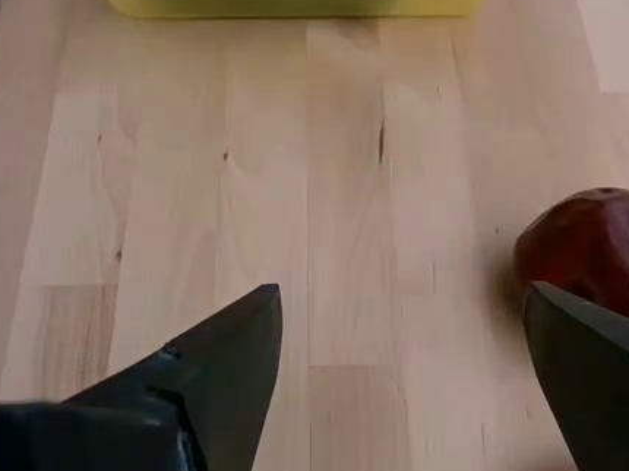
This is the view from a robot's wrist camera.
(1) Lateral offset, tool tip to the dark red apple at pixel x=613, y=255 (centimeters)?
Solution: 9.5 centimeters to the right
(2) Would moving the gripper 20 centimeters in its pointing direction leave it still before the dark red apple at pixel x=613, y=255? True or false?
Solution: false
